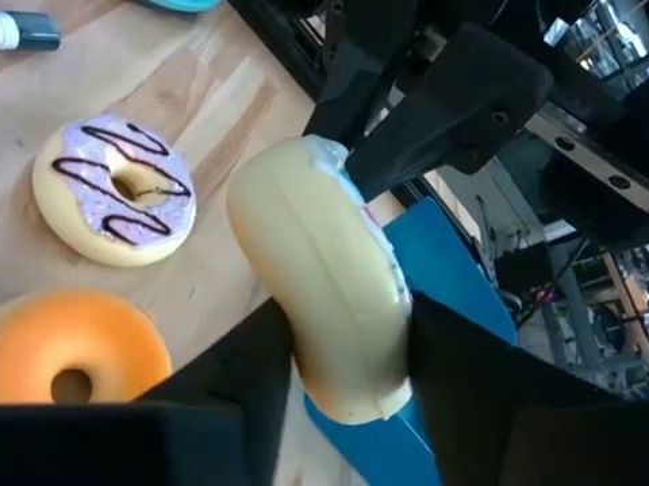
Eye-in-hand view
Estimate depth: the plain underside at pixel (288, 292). Roughly 95 millimetres from the viewpoint.
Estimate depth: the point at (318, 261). Roughly 92 millimetres from the viewpoint.
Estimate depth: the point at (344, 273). Roughly 92 millimetres from the viewpoint.
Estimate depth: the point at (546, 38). Roughly 130 millimetres from the viewpoint.
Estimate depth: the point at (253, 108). Roughly 383 millimetres from the viewpoint.
